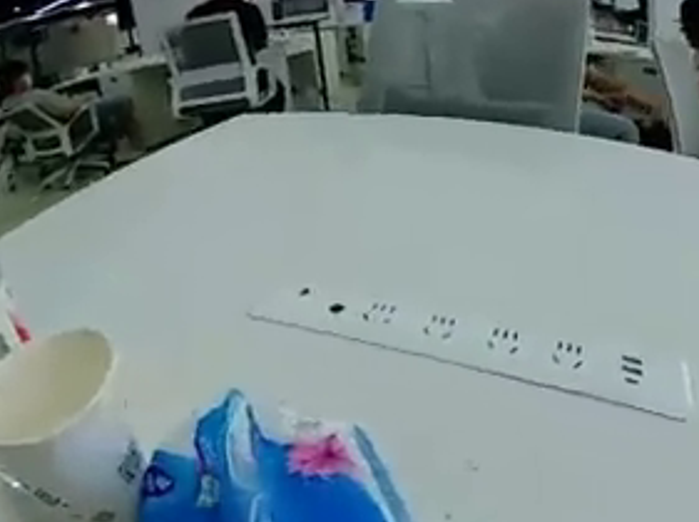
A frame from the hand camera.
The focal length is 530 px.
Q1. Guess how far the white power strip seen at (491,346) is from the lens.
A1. ~327 millimeters

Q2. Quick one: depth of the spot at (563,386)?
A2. ~291 millimeters

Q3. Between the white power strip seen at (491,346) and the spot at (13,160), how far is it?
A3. ~4382 millimeters

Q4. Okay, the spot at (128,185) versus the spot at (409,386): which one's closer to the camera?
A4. the spot at (409,386)

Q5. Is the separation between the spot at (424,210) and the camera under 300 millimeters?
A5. no

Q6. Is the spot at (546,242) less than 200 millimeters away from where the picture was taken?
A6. no

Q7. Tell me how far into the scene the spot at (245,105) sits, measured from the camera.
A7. ~2906 millimeters

